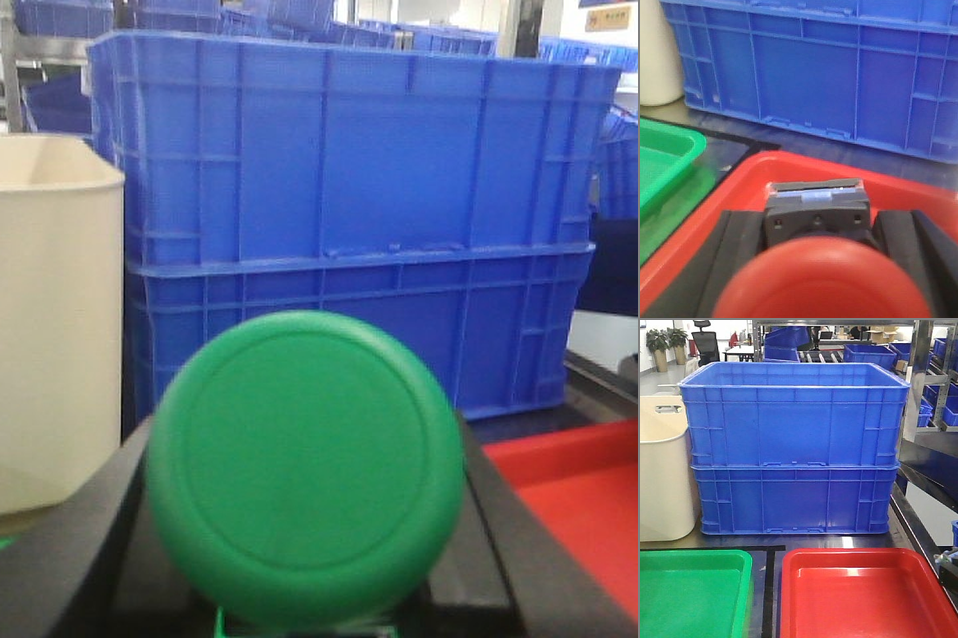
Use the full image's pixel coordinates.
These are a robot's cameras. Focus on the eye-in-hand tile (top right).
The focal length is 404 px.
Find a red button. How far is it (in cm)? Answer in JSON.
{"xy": [821, 297], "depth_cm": 7.3}
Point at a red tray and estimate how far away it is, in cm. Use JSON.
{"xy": [763, 178], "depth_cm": 44.5}
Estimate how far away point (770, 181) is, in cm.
44.8
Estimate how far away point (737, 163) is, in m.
0.491
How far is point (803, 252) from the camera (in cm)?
7.5
